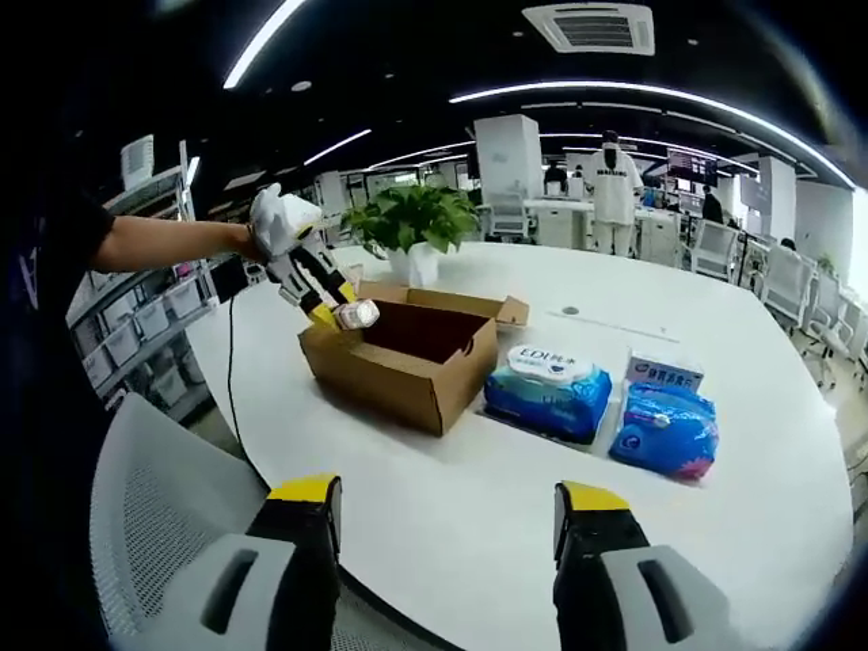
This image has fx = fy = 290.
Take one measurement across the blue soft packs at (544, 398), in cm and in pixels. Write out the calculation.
True span ≈ 10.2 cm
Edges: (533, 429), (562, 351)
Apparent span = √((562 - 533)² + (429 - 351)²) = 83 px
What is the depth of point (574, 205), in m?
2.840
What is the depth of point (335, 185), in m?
5.446
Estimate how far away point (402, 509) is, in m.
0.261
